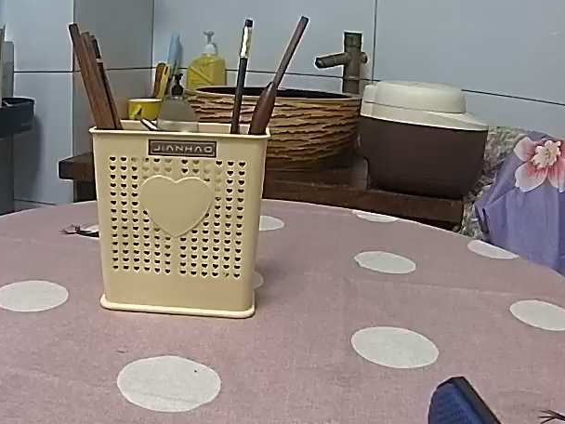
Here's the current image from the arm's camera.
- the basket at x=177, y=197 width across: 13.1 centimeters
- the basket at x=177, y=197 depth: 45.7 centimeters
